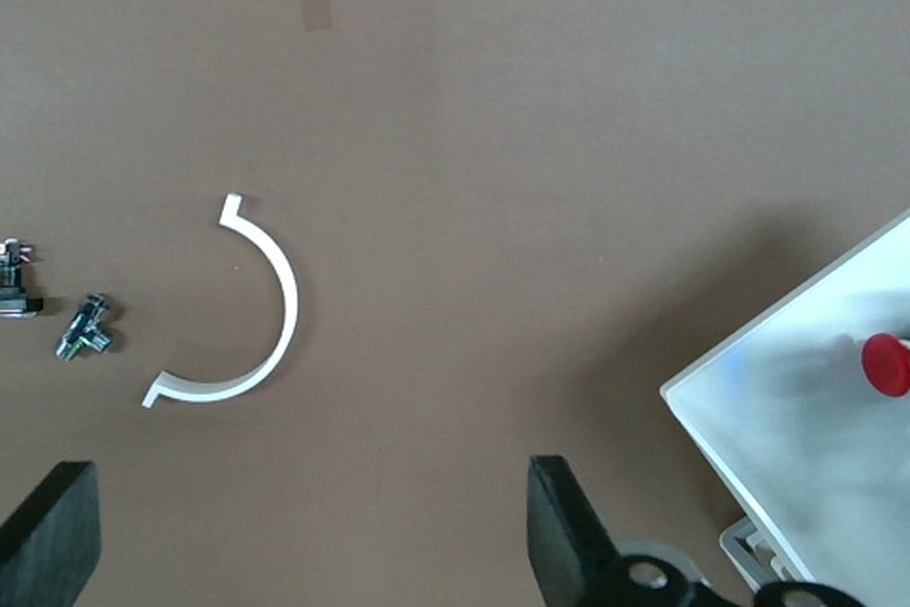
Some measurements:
Operator: Please estimate how far the button at <888, 363> lies ahead of the gripper tips along its pointing axis.
A. 120.1 centimetres B. 247.0 centimetres C. 28.4 centimetres D. 58.4 centimetres
Robot: C
Operator: I'm aiming for the button at <888, 363>: left or right from here?
A. right B. left
Robot: A
